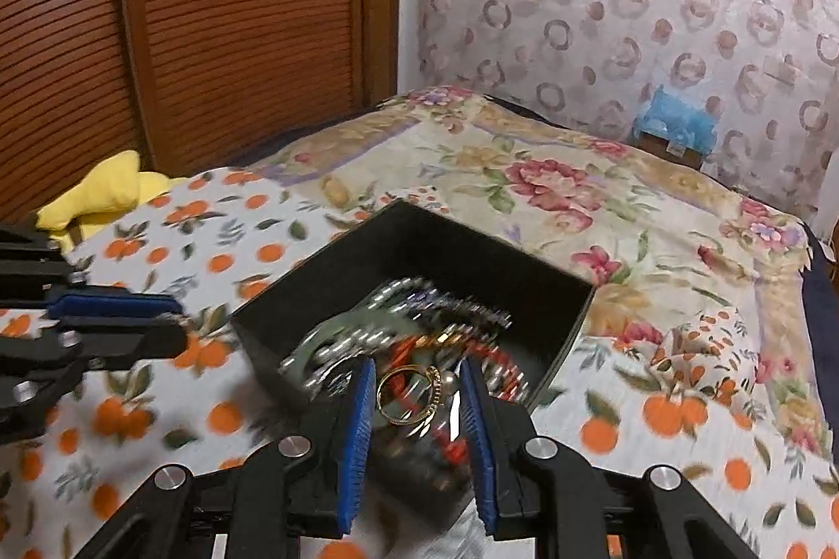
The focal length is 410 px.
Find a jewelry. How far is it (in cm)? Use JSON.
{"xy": [432, 373], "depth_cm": 17.9}
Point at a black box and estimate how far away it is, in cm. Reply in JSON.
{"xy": [406, 241], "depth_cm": 25.5}
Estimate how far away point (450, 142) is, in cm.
112.4
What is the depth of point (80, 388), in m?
0.194
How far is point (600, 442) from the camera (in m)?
0.185
